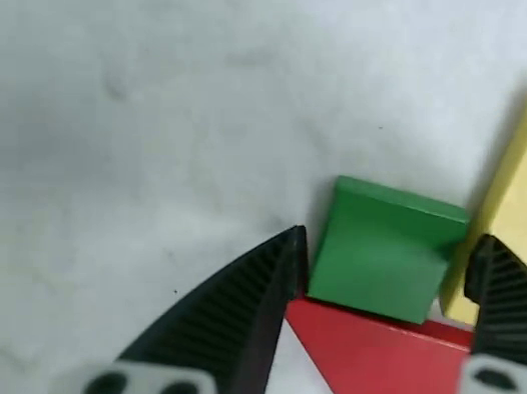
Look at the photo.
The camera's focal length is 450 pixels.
Question: If you rotated this photo by 180 degrees, would the red triangle be the lower of the two, compared with the green square? Return JSON.
Answer: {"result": "no"}

Question: Zoomed in at the bottom of this image and scrolling up, which of the green square or the red triangle comes into view first? Return JSON.
Answer: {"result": "the red triangle"}

Question: Suppose the photo fades out column by column, beginning on the left. Is the green square gone before the middle of the picture? Return JSON.
Answer: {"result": "no"}

Question: If this photo were rotated a quarter turn anticlockwise, which part would the green square end up in, top or bottom? Return JSON.
Answer: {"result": "top"}

